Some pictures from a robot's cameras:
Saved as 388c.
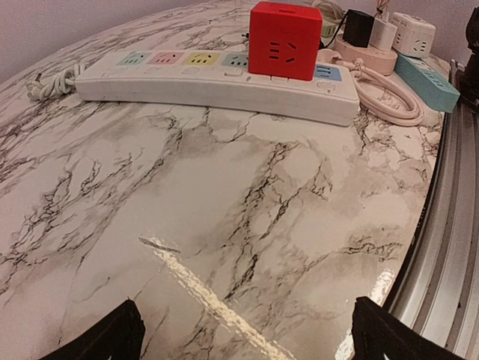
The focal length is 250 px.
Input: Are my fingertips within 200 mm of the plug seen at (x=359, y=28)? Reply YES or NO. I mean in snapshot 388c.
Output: NO
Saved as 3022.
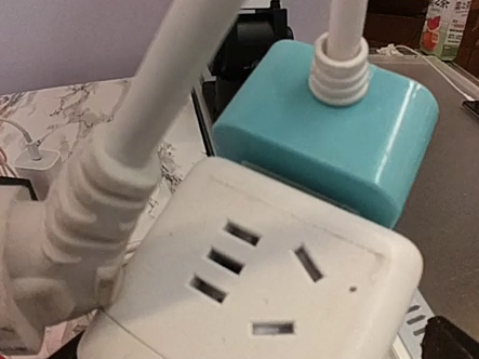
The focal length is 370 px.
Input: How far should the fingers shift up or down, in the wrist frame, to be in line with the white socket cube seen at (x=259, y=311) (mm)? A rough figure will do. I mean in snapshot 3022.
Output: up 35 mm
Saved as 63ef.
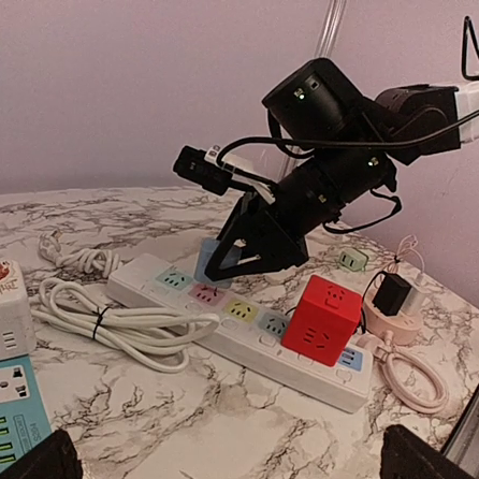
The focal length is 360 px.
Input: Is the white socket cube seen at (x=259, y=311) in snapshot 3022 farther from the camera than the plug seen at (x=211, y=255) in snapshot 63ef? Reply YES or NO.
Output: NO
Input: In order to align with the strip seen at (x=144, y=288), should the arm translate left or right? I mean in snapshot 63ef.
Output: left
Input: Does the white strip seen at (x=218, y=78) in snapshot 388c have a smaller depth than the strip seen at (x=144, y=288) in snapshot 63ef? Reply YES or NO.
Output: YES
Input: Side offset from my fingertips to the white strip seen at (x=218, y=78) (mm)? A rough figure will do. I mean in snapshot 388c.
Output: left 24 mm
